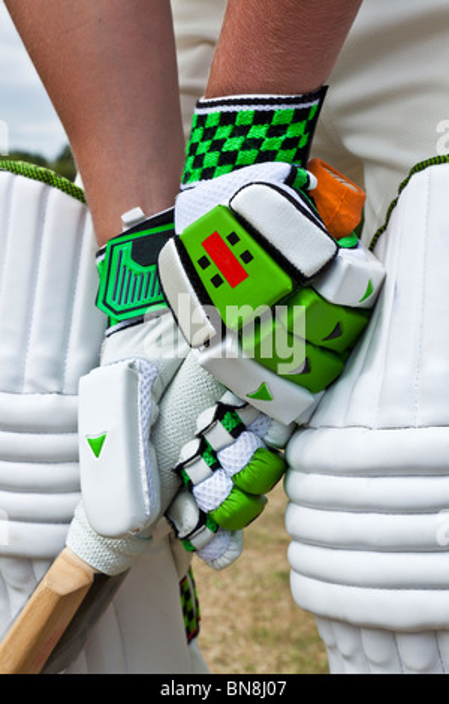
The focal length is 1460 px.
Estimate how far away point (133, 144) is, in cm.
95.6
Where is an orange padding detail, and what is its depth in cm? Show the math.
Position in the image: (336, 199)
Edge pixels: (318, 159), (350, 232)
Apparent span = sqrt((350 - 318)^2 + (232 - 159)^2) = 80 px
Actual span ≈ 4.9 cm
Distance = focal length * actual span / apparent span = 1460 * 4.9 / 80 = 89.4 cm
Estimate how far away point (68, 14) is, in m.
0.952
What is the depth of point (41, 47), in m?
0.969
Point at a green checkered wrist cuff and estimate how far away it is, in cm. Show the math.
Position in the image: (250, 132)
Edge pixels: (187, 152), (319, 111)
Apparent span = sqrt((319 - 187)^2 + (152 - 111)^2) = 138 px
Actual span ≈ 8.3 cm
Distance = focal length * actual span / apparent span = 1460 * 8.3 / 138 = 87.8 cm
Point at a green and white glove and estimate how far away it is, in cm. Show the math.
Position in the image: (261, 276)
Edge pixels: (258, 99), (261, 492)
Apparent span = sqrt((261 - 258)^2 + (492 - 99)^2) = 393 px
Actual span ≈ 23.2 cm
Distance = focal length * actual span / apparent span = 1460 * 23.2 / 393 = 86.2 cm
